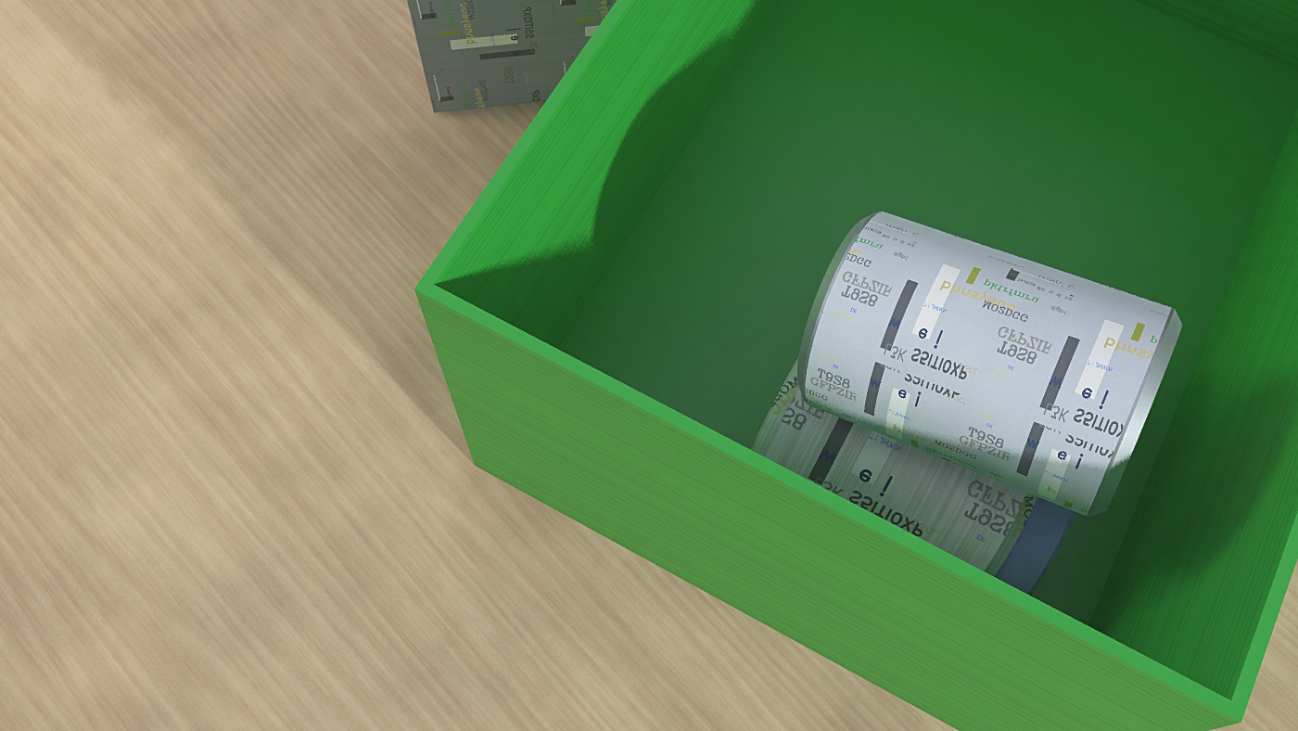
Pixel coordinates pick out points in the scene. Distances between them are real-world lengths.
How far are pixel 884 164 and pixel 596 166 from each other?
17.9 centimetres

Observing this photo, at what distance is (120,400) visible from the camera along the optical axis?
20.96 inches

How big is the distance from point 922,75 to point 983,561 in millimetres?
264

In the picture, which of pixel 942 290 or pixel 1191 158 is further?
pixel 1191 158

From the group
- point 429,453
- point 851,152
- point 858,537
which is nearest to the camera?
point 858,537

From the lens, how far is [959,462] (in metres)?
0.414

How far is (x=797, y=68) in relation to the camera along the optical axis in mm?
605

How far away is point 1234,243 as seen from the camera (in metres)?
0.573

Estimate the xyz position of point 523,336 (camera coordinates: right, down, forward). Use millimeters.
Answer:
(-37, -9, 363)

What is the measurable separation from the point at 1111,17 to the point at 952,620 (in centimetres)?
38.3

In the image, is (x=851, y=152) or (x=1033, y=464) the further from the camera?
(x=851, y=152)

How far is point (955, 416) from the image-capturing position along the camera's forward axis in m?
0.395

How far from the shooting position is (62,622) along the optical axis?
1.623 ft

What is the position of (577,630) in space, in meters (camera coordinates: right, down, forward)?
(-0.029, 0.108, 0.499)

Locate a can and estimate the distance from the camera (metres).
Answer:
(986,359), 0.386 metres

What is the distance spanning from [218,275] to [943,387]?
337 millimetres

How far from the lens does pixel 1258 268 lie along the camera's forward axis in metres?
0.523

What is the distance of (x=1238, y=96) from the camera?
0.605 metres
